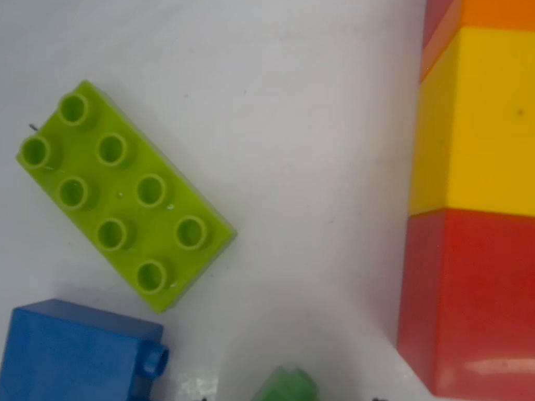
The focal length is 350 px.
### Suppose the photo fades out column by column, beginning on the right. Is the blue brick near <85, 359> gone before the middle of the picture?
no

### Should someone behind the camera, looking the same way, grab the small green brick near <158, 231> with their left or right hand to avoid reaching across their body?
left

